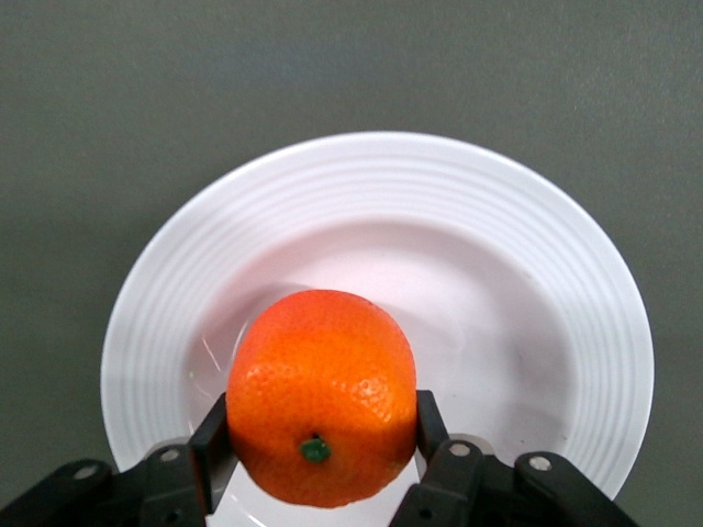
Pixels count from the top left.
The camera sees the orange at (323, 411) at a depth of 0.121 meters.
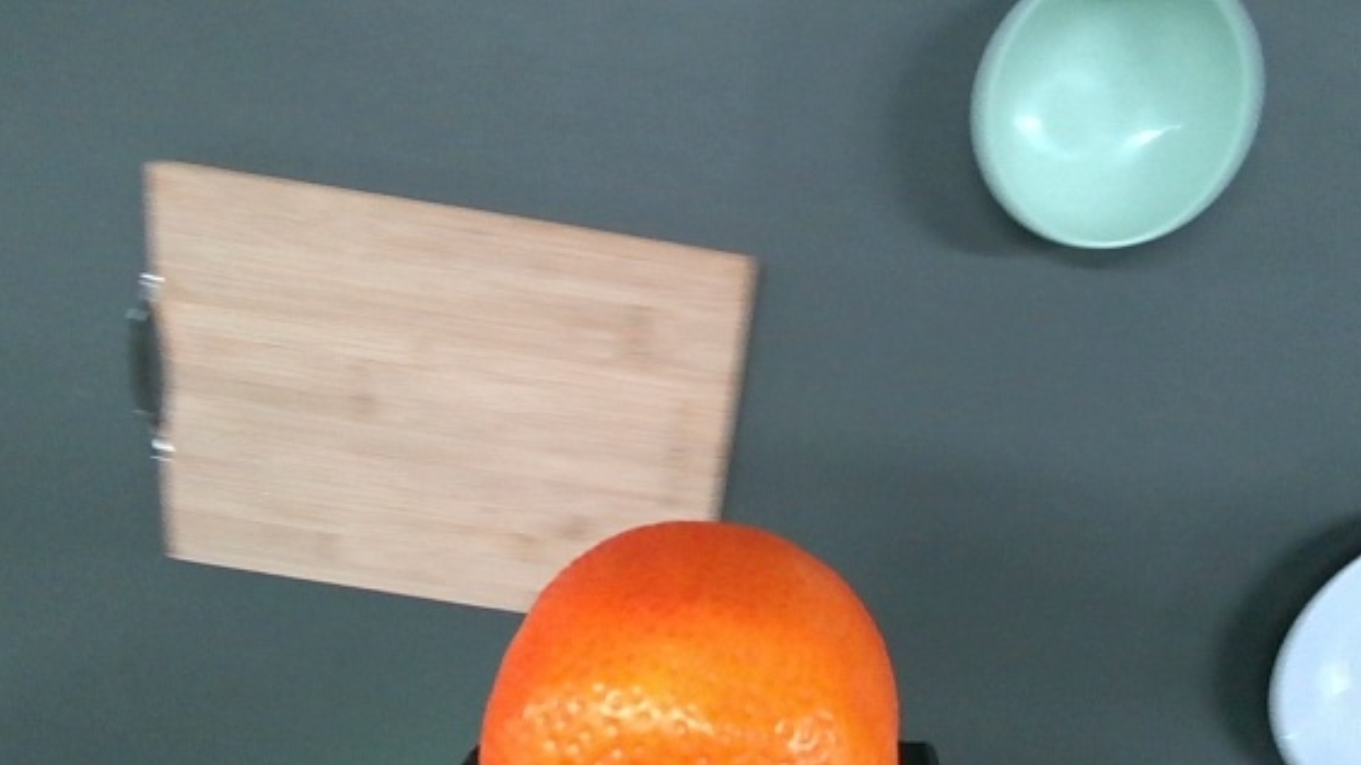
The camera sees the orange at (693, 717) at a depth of 0.124 meters.
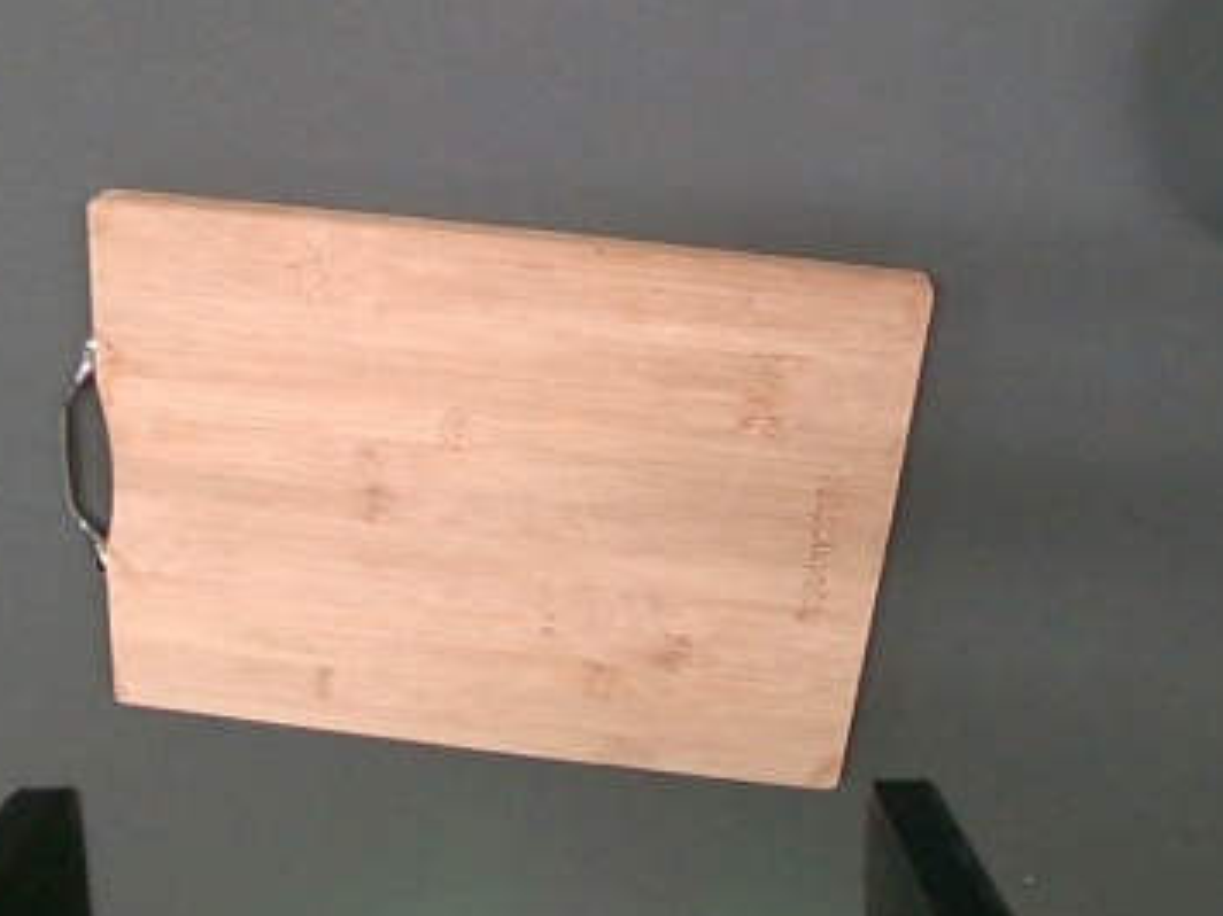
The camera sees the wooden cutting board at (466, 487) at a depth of 0.554 meters.
